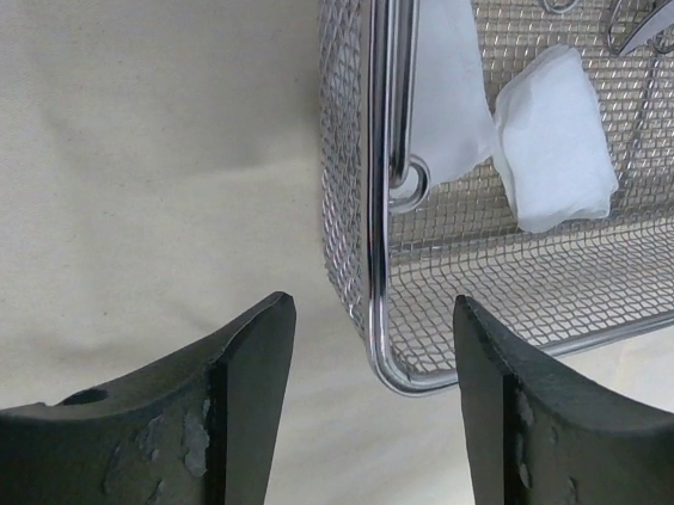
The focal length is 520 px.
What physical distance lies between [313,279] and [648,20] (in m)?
0.183

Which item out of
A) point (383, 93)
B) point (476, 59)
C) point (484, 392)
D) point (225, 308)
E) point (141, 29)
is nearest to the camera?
point (484, 392)

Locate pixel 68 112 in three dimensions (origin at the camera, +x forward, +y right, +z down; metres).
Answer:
(0.163, -0.080, -0.042)

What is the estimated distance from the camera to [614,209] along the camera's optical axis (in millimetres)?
257

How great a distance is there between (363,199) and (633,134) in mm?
179

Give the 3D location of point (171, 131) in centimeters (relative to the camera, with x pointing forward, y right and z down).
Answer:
(17.4, -5.3, -4.0)

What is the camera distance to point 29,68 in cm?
15.5

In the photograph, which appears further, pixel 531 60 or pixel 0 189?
pixel 531 60

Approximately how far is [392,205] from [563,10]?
0.124m

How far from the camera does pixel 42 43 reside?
0.503 ft

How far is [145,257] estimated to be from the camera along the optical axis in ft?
0.629

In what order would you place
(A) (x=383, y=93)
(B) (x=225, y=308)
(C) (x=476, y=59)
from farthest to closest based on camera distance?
(B) (x=225, y=308) > (C) (x=476, y=59) > (A) (x=383, y=93)

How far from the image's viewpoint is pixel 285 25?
0.170m

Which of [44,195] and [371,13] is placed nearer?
[371,13]

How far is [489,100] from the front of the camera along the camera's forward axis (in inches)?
7.86

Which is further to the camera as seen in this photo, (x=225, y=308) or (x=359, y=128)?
(x=225, y=308)

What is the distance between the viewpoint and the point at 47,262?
0.597ft

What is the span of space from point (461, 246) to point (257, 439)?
14.9cm

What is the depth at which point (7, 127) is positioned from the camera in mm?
160

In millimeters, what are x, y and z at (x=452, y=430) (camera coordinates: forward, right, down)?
(297, 68, 104)

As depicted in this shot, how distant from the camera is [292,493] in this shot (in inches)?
10.85

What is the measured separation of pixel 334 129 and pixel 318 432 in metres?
0.160

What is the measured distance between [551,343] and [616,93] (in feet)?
0.403
